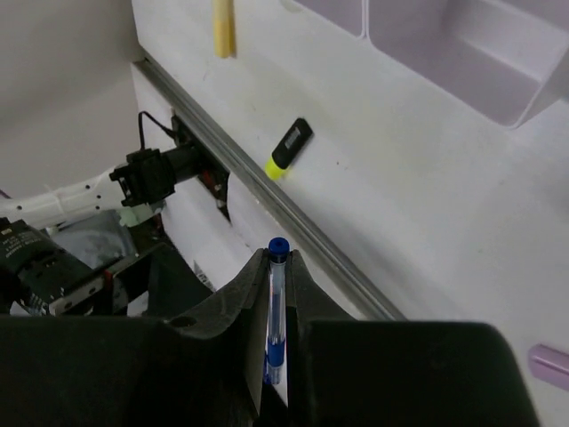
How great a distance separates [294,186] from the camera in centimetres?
44.8

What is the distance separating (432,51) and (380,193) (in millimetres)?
154

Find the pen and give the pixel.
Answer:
(277, 311)

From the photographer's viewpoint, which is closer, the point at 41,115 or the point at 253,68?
the point at 253,68

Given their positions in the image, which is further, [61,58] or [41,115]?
[41,115]

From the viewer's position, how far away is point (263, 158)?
0.483 meters

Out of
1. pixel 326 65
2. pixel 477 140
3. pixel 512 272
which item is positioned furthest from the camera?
pixel 326 65

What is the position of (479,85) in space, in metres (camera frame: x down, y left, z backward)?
(-0.066, -0.098, -0.182)

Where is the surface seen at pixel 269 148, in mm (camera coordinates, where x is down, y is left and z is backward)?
(-82, 30, -459)

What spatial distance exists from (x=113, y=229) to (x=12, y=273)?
3.414 ft

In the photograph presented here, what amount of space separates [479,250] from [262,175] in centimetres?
31.9

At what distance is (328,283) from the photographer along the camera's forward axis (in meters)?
0.470

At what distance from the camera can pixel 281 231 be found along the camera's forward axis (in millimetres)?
513

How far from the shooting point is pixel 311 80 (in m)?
0.345

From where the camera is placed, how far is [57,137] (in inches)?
29.86

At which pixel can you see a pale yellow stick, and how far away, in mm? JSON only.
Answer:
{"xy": [224, 22], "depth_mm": 405}

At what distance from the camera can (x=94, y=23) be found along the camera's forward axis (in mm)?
656

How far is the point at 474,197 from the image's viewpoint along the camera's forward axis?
0.850 feet

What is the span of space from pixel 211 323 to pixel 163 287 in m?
0.262
